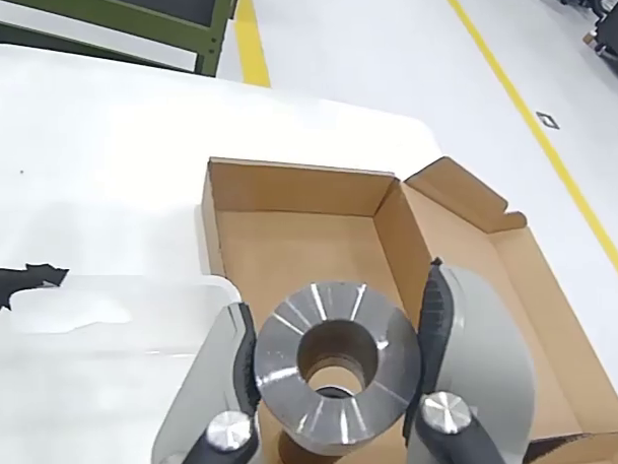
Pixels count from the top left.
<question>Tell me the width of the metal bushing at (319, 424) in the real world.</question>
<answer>roughly 4 centimeters</answer>
